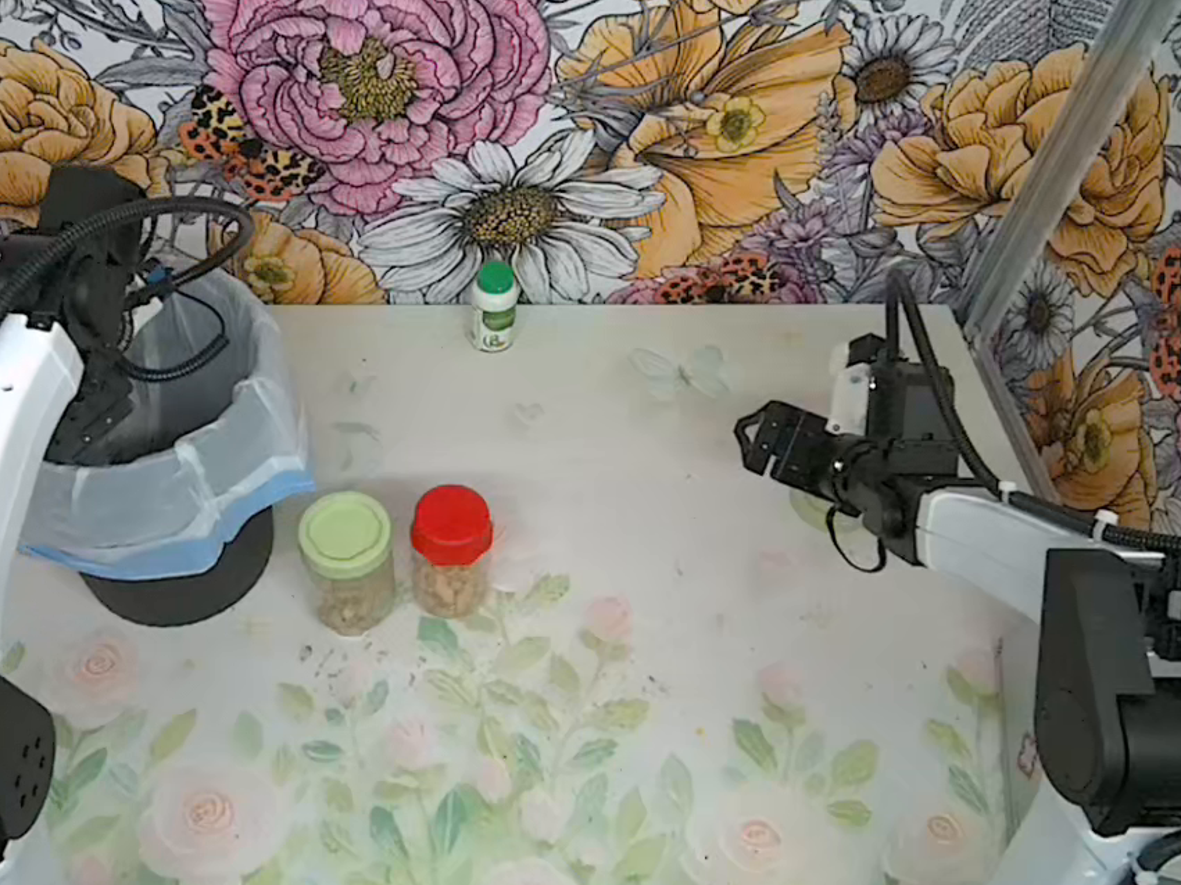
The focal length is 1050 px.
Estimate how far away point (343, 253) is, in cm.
120.8
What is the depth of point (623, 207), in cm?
116.1
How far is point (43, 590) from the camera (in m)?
1.00
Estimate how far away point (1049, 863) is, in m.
0.58
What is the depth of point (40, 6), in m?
0.98
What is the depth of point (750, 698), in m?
0.94
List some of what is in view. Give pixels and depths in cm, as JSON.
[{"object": "red-lid peanut jar", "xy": [451, 523], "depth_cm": 92.8}, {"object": "small green-cap white bottle", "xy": [496, 287], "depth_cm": 113.3}]
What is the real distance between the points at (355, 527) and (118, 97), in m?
0.51
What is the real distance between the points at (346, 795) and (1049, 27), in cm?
96.2
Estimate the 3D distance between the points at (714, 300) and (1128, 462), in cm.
46.1
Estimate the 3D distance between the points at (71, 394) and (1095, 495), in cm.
99.6
